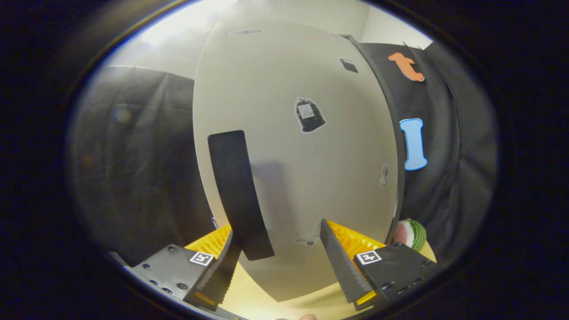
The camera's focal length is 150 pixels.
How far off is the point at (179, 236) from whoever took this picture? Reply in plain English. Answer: I'd estimate 0.60 m.
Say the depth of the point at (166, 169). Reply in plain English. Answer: Roughly 0.62 m from the viewpoint.
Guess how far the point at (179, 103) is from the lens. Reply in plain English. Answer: 0.69 m.
